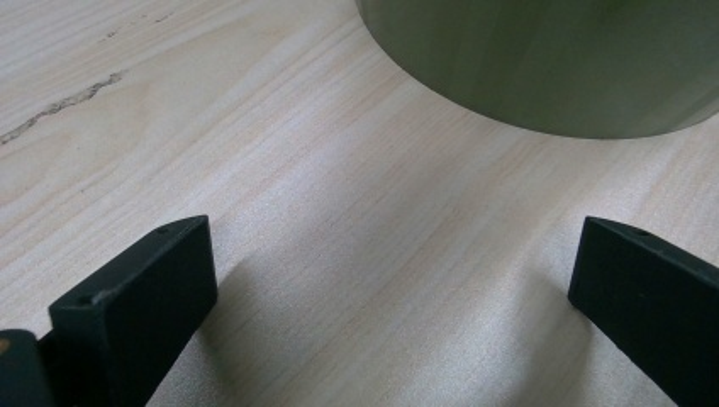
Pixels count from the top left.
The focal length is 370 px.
the surface at (x=299, y=72) camera distance (centimetres): 13.3
the surface at (x=665, y=309) depth from viewpoint (centimetres): 6.5
the surface at (x=631, y=107) depth estimate (centimetres): 10.5
closer to viewer the surface at (x=55, y=105) vs the surface at (x=431, y=331): surface at (x=431, y=331)
the surface at (x=224, y=195) distance from lens (centimetres): 11.0
the surface at (x=582, y=128) depth estimate (centimetres): 11.5
